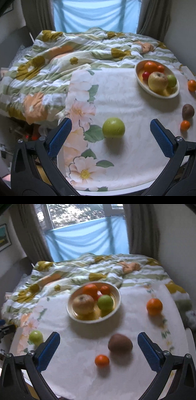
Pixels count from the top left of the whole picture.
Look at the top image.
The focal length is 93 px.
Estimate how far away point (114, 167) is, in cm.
17.4
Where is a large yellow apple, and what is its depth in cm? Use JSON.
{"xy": [157, 82], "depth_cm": 26.3}
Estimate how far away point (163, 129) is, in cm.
8.2
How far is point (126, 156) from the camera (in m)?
0.193
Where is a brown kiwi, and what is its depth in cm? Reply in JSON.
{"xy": [188, 110], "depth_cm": 23.6}
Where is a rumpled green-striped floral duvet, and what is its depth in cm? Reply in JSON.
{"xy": [67, 60], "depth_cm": 60.8}
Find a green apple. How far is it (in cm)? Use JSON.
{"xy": [113, 128], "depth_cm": 19.1}
